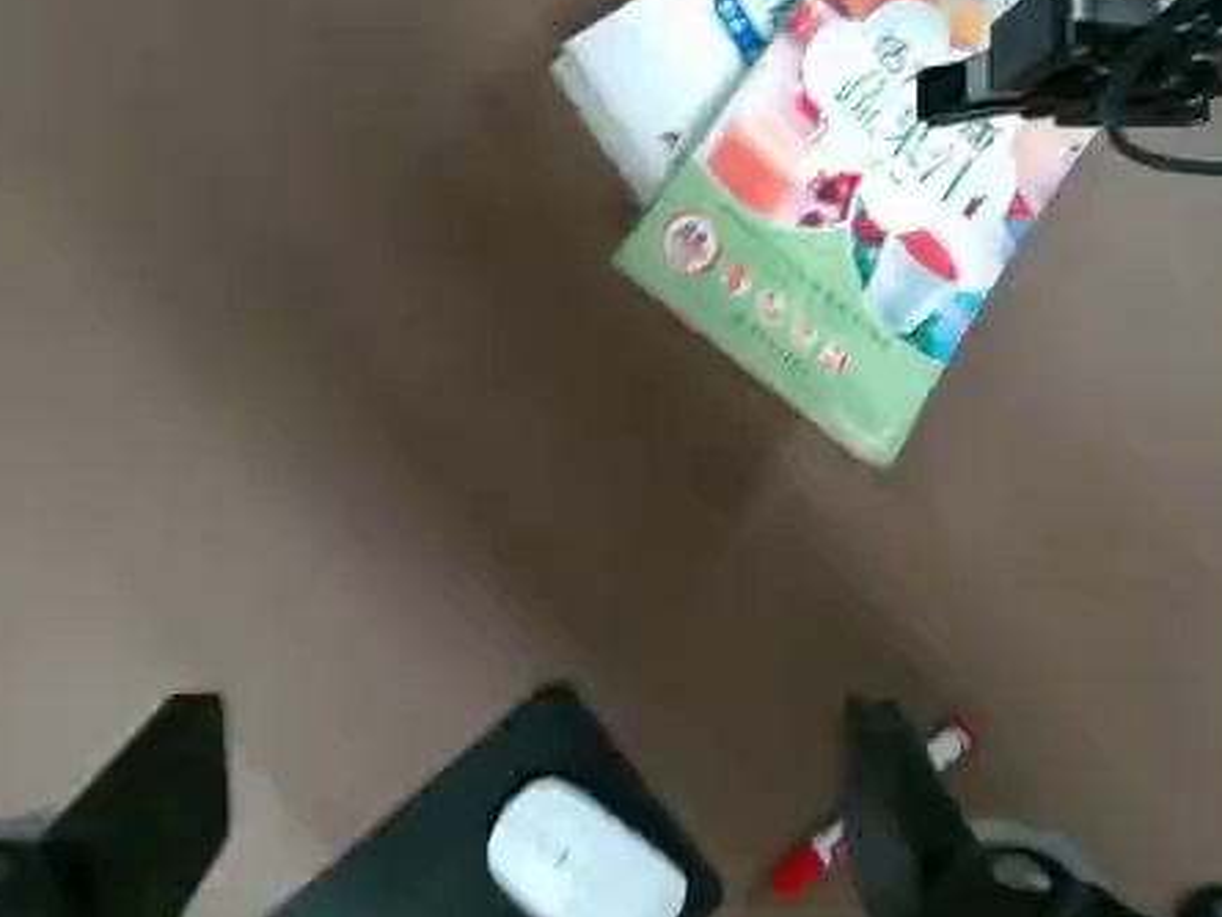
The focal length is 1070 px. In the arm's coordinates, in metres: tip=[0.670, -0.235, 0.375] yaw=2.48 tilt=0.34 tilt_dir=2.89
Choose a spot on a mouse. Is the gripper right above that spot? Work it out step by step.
Mouse: at (584, 871)
Going straight down, the gripper lands at: (355, 480)
Offset right in the image ≈ 0.108 m
Offset up in the image ≈ -0.194 m
Image right, in the arm's axes = (cos(yaw), sin(yaw)) = (cos(2.48), sin(2.48)) = (-0.789, 0.614)
Image up, in the arm's axes = (-sin(yaw), cos(yaw)) = (-0.614, -0.789)
Move = offset right · image right + offset up · image up = 0.108 · (-0.789, 0.614) + (-0.194) · (-0.614, -0.789) = (0.034, 0.219) m
Target = tip + move = (0.670, -0.235) + (0.034, 0.219) = (0.704, -0.016) m
Length of the move = √(0.034² + 0.219²) = 0.222 m
Lined up (within 0.02 m)? 0.222 ≥ 0.02, so no
